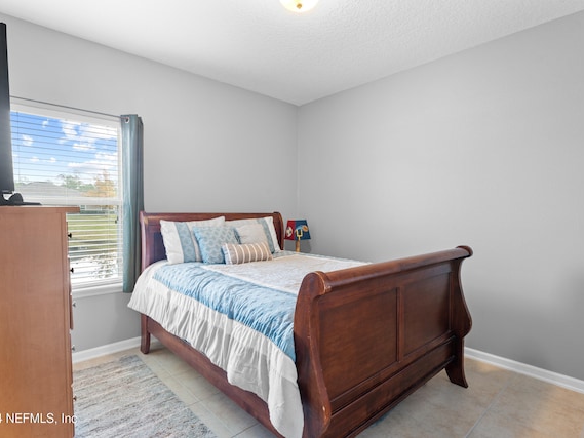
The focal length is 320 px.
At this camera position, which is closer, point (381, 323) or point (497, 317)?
point (381, 323)

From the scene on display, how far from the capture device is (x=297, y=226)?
4015 mm

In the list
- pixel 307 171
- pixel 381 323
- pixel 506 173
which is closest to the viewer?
pixel 381 323

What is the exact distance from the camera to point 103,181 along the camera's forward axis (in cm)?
293

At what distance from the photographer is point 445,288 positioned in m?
2.29

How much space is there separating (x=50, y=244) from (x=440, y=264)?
7.00ft

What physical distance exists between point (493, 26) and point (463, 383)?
9.00 feet

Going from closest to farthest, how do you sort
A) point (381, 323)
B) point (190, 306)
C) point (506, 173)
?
1. point (381, 323)
2. point (190, 306)
3. point (506, 173)

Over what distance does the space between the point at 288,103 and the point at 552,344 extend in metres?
3.81

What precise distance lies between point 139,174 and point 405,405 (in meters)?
2.83

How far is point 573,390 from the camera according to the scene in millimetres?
2340

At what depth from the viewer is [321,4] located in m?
2.27

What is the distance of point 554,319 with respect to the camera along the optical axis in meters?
2.46

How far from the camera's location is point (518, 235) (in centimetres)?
262

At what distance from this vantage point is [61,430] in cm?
117

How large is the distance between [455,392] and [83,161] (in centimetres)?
349

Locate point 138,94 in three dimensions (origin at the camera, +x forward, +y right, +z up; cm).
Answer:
(308, -147, 119)

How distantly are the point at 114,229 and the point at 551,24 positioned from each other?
400cm

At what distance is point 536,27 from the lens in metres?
2.52

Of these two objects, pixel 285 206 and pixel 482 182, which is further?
pixel 285 206

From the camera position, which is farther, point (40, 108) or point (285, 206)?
point (285, 206)

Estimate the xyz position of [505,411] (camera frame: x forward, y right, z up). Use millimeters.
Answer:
(2060, 1372, -1240)

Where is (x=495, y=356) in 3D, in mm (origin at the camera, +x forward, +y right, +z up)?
(2746, 1740, -1177)
